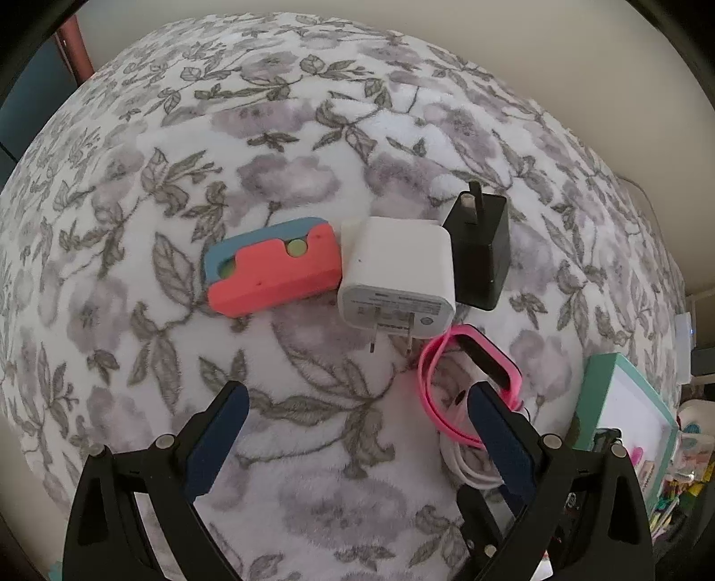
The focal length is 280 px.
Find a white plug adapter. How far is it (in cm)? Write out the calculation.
Position in the image: (397, 277)
Edge pixels: (343, 274), (453, 281)
Apparent size = √((453 − 343)² + (281 − 274)²) = 110 px
Physical size ≈ 4.0 cm
Depth = focal length × physical size / apparent size = 280 × 4.0 / 110 = 10.2 cm
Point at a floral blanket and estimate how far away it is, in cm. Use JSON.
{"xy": [313, 135], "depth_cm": 17.1}
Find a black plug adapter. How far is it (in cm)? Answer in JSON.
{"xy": [480, 254], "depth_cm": 11.4}
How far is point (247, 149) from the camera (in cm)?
16.4
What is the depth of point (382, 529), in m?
0.124
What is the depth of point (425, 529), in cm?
12.6
